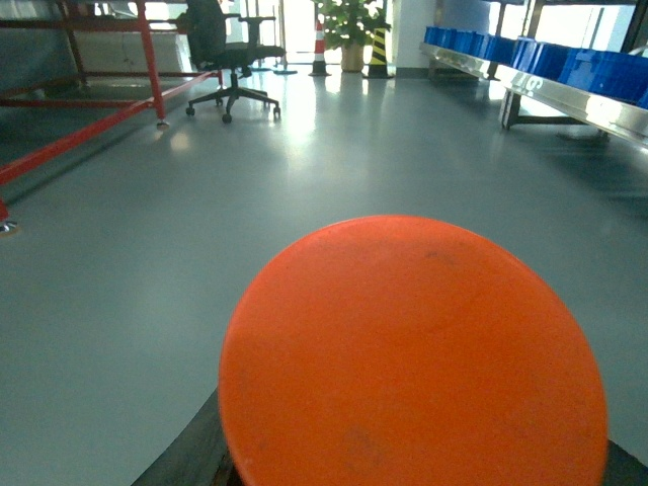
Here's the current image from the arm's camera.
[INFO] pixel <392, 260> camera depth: 7cm
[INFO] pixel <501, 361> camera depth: 7cm
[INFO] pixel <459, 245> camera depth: 7cm
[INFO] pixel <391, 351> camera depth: 7cm
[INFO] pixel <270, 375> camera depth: 7cm
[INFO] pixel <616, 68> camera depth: 150cm
